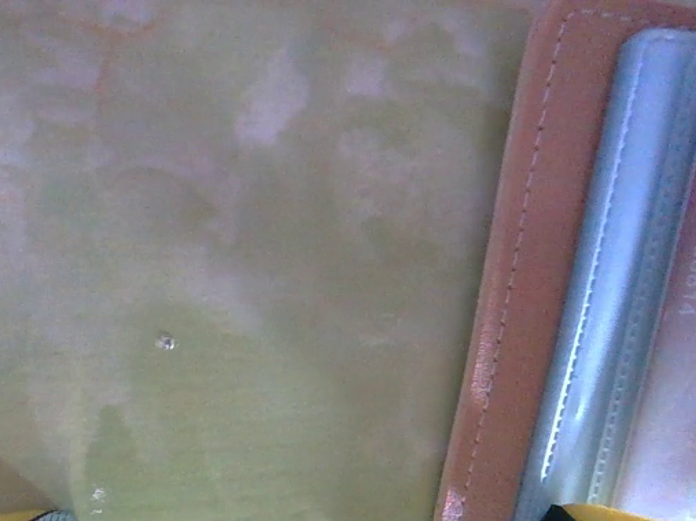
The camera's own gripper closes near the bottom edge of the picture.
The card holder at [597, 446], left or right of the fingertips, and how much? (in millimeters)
Right: 47 mm

